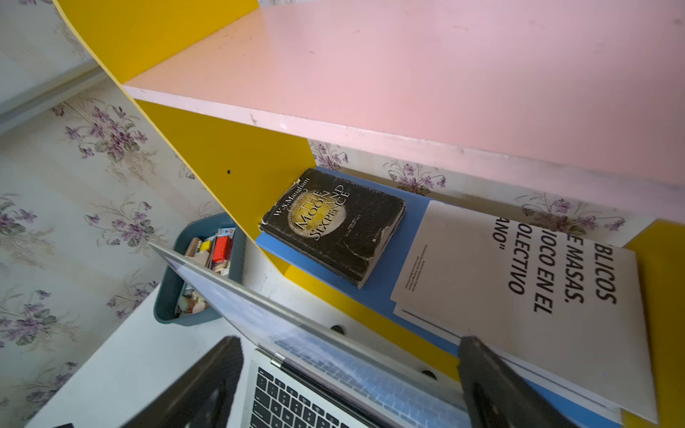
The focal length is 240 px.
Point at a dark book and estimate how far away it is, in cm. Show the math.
Location: (331, 217)
Endpoints: (309, 257), (353, 182)
Size in the image = sqrt((353 - 309)^2 + (257 - 182)^2) = 87 px
Physical size ≈ 14.6 cm
Depth = focal length * physical size / size in the image = 240 * 14.6 / 87 = 40.3 cm
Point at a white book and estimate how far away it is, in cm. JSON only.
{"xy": [522, 286], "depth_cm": 26.0}
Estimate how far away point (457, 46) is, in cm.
14.2
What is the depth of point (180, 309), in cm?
52.6
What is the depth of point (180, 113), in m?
0.284
